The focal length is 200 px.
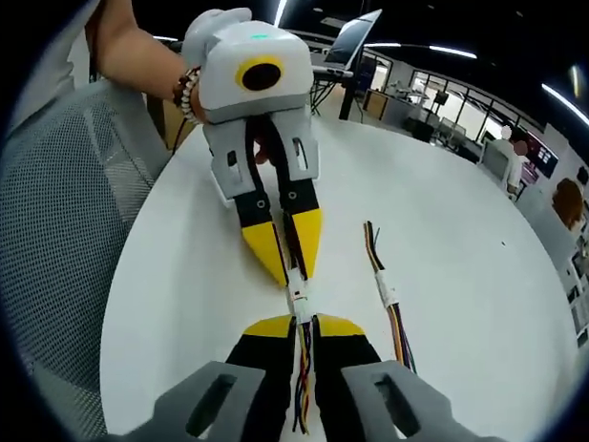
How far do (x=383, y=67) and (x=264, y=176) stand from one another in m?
6.68

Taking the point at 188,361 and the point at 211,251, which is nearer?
the point at 188,361

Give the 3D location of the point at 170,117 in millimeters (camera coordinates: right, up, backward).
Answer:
(-1186, 993, -1475)

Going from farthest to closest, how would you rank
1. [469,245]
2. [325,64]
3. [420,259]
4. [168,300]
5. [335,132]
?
[325,64]
[335,132]
[469,245]
[420,259]
[168,300]

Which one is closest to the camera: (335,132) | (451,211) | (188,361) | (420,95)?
(188,361)

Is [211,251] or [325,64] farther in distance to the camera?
[325,64]

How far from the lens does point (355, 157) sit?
0.35 metres

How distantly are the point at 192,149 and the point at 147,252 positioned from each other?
211mm

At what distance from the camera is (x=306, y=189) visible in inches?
5.72

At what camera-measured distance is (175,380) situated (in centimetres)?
8.1

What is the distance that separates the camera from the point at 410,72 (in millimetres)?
4125

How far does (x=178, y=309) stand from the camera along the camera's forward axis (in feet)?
0.39

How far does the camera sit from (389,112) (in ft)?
12.94

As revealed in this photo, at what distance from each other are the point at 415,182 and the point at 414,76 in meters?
6.72

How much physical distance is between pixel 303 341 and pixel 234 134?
5.84 inches

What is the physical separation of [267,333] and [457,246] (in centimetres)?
27.0

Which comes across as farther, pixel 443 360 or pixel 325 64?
pixel 325 64

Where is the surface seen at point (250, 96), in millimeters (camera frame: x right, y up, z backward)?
(-26, 72, -99)

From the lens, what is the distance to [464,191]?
0.37m

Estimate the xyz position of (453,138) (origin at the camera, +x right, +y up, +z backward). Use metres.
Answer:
(3.875, 2.068, -3.491)

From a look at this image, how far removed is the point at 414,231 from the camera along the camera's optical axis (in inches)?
8.58

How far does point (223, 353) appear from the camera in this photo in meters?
0.10

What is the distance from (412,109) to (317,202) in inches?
216.26
